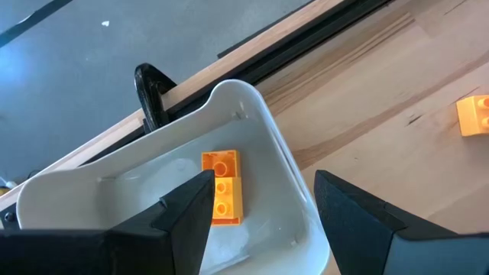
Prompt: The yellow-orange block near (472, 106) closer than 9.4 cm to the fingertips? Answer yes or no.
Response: No.

